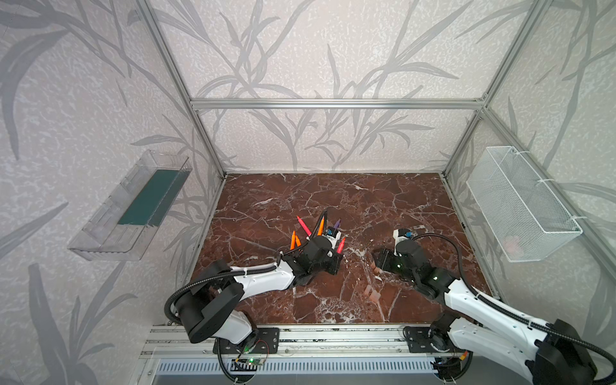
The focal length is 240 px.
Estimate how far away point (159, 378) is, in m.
0.706
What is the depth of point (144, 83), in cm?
75.1
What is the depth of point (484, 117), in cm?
97.4
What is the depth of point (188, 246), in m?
0.988
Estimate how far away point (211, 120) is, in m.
1.041
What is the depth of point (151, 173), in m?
0.779
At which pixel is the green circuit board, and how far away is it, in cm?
(241, 361), 71.9 cm
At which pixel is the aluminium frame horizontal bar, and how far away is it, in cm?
(195, 104), 95.4 cm
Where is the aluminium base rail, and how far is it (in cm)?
(293, 349), 74.2 cm
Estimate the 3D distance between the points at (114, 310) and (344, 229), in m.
0.776
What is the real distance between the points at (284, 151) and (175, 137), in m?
0.467
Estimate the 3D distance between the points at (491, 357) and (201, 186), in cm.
117.7
